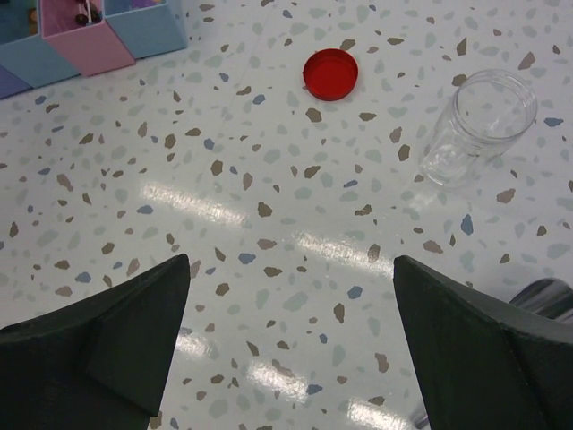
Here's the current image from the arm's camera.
What distance is the blue drawer at x=149, y=26 from the camera at?
[A] 0.679 metres
[B] 0.405 metres
[C] 1.901 metres
[D] 1.136 metres
=> B
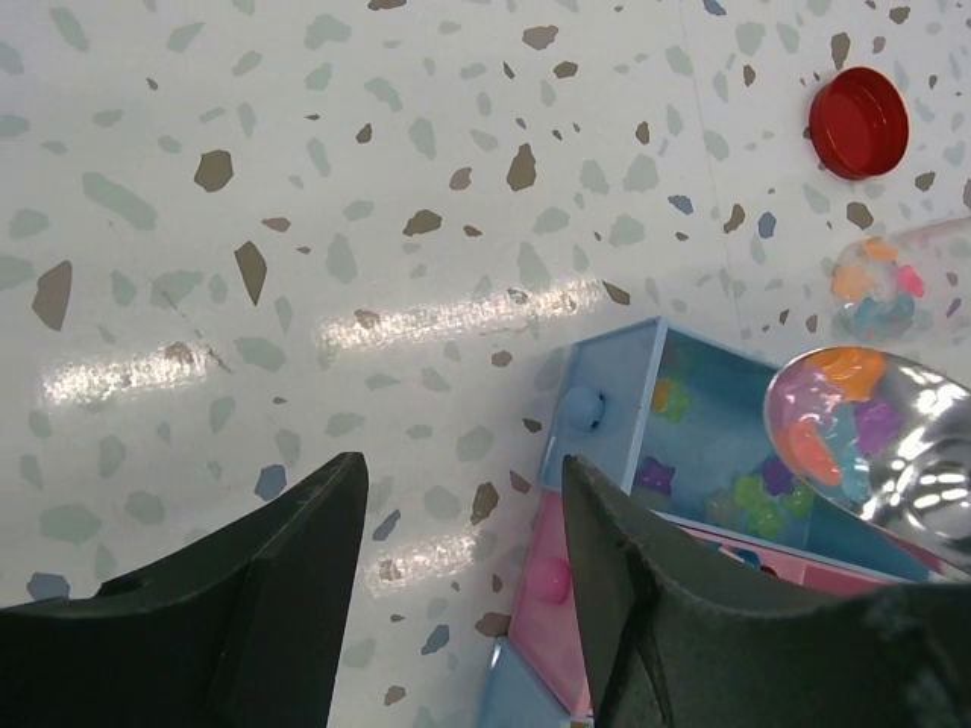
What distance is the blue plastic box at x=642, y=390 from the camera at?
[A] 0.220 metres
[B] 0.130 metres
=> A
